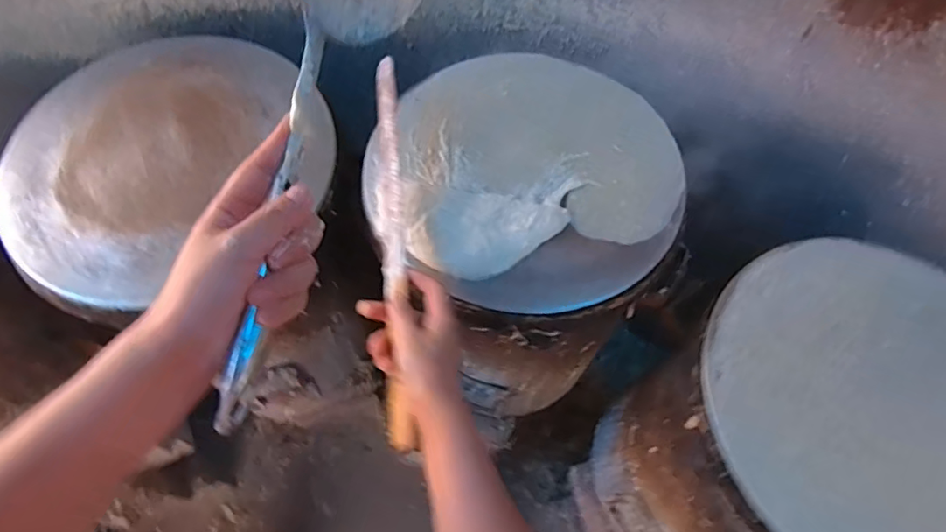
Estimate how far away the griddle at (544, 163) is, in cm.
63.1
